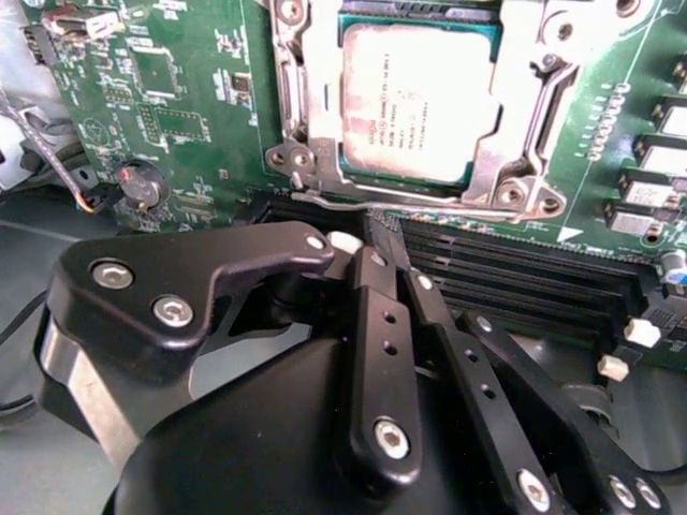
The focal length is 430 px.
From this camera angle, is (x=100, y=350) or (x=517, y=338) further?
(x=517, y=338)

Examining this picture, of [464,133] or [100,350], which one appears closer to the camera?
[100,350]

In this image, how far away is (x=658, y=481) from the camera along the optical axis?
0.434 feet

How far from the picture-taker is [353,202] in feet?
0.508

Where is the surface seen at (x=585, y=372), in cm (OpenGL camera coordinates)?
(9.3, -4.5, -16.2)

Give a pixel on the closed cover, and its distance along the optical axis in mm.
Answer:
(515, 161), 124 mm

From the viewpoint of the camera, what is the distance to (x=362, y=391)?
6.9 cm

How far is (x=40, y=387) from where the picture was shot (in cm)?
7.7

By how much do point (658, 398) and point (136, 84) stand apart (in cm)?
22.5

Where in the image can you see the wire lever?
(362, 205)

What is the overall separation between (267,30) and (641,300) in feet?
0.462

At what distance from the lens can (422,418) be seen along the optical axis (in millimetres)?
79

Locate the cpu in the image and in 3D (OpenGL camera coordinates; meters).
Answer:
[421, 102], at (0.022, 0.043, -0.119)

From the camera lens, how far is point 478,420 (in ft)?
0.246

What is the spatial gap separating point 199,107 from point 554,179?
12.3cm

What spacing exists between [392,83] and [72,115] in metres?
0.141

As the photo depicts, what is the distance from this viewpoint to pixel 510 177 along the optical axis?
0.415ft

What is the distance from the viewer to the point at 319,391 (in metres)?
0.075

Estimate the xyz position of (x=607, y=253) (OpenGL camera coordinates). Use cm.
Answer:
(8.7, 0.0, -13.9)
